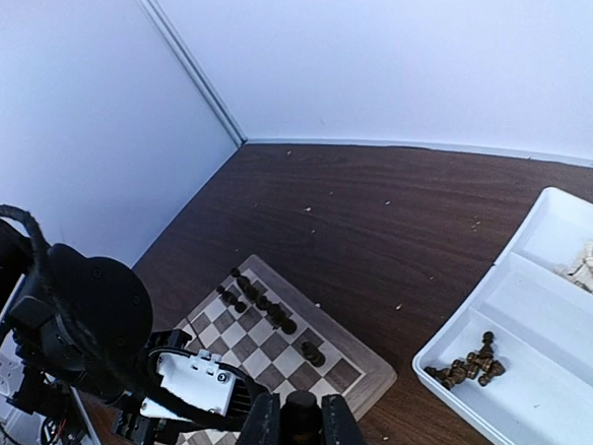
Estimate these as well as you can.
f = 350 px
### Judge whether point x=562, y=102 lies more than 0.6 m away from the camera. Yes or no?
no

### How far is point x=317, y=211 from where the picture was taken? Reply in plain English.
Point x=317, y=211 sits about 0.567 m away.

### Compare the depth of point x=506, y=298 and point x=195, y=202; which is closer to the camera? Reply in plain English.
Point x=506, y=298 is closer to the camera.

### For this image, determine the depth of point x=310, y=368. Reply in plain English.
It's roughly 0.350 m from the lens.

